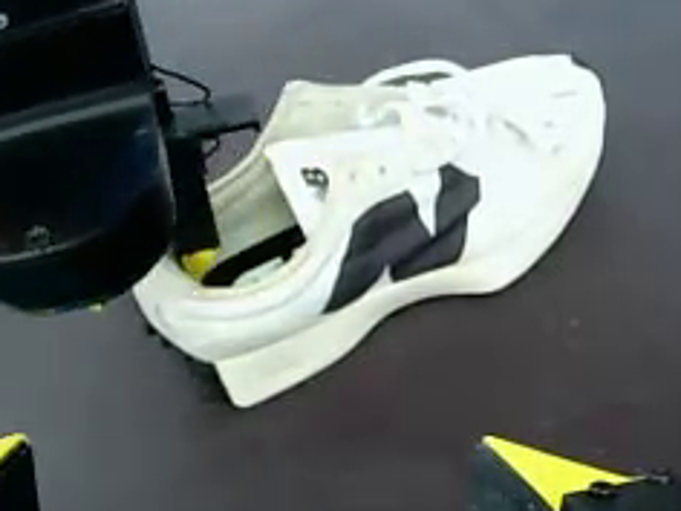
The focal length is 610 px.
Looking at the picture, what's the actual width of the shoe? Reply in plain English.
=> The shoe is approximately 12.5 cm in width.
